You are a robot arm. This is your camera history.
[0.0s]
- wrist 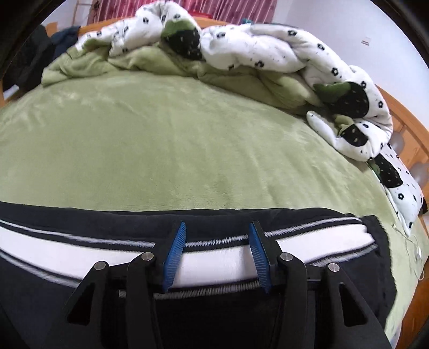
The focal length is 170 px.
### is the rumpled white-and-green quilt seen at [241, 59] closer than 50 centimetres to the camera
Yes

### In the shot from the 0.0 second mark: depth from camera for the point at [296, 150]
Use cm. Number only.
30.0

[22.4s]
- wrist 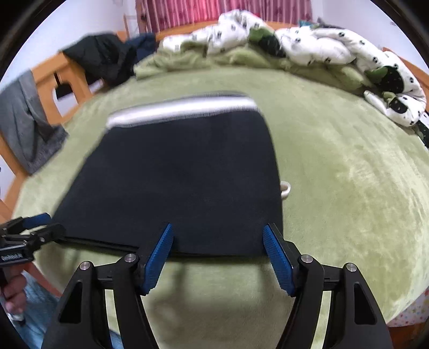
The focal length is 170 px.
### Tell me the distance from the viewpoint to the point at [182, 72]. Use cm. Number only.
63.7

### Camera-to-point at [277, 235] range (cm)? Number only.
9.8

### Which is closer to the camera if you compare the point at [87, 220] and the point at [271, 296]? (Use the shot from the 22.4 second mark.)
point at [271, 296]

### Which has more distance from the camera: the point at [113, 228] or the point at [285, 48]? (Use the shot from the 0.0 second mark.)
point at [285, 48]

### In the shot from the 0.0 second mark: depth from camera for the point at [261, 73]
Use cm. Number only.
40.2

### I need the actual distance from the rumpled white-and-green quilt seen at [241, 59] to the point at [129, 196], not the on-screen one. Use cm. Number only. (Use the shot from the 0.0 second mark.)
41.1

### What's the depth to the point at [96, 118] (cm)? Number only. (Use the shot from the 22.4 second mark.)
45.7

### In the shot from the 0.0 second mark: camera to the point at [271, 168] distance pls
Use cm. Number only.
23.8

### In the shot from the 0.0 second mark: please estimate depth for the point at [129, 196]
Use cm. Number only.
15.4

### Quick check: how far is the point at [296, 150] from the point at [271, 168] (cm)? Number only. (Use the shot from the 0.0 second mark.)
10.9

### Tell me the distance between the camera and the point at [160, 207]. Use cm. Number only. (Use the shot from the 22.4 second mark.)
15.2

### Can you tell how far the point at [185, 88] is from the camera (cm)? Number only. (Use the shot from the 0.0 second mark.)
37.4

